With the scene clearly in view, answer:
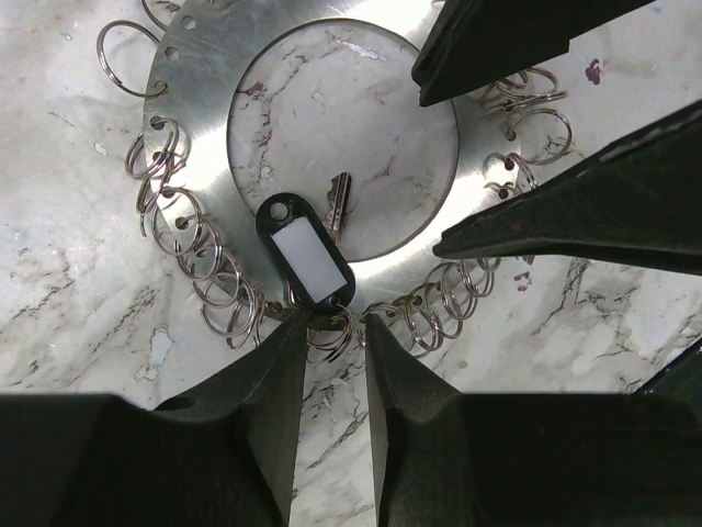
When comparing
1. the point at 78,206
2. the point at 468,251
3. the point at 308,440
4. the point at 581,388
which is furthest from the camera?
the point at 581,388

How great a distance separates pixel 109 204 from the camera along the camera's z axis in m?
0.146

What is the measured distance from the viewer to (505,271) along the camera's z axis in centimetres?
18.1

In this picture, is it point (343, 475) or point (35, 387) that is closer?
point (35, 387)

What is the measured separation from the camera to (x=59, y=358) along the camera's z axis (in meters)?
0.151

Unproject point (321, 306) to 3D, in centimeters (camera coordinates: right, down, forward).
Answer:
(-1.2, 1.4, 15.9)

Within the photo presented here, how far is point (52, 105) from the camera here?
13.8cm

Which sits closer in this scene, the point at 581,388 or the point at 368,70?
the point at 368,70

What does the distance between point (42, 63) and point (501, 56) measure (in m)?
0.140

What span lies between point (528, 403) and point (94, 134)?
0.518ft

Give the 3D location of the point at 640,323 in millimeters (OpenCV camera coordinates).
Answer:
(134, 26, 200)

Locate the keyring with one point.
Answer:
(210, 77)

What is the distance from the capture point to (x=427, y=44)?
0.107 meters

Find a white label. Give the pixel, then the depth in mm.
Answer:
(305,250), 155 mm

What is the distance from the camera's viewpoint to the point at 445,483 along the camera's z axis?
3.9 centimetres

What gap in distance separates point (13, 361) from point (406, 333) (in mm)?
143

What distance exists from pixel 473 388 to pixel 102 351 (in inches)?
5.84

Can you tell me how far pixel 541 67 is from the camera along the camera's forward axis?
6.67 inches

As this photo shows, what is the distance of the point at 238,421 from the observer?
2.52 inches
